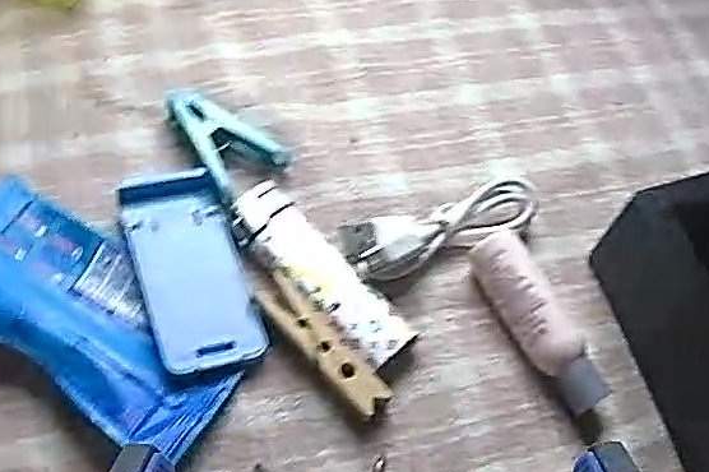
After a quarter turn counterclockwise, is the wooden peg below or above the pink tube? Below
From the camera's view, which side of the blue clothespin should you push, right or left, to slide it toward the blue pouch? Right
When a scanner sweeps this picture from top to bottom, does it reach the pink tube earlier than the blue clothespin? No
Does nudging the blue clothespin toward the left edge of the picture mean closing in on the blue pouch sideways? Yes
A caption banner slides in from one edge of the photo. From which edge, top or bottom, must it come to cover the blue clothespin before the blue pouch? Top
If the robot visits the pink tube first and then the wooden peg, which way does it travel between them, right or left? Left
